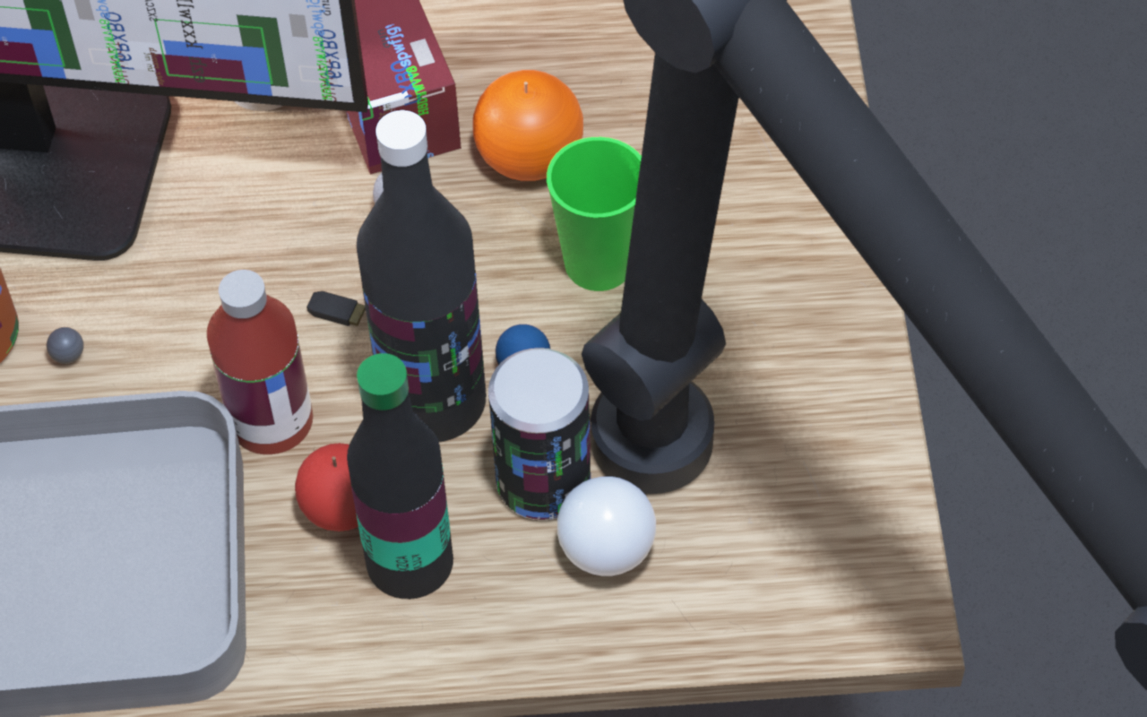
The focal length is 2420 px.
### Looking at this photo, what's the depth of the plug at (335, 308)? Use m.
Roughly 1.76 meters.

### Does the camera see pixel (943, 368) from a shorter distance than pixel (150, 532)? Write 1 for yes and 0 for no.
0

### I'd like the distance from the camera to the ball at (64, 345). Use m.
Roughly 1.73 meters.

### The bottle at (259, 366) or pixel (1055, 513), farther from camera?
Pixel (1055, 513).

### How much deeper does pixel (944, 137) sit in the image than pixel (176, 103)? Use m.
Roughly 1.17 meters.

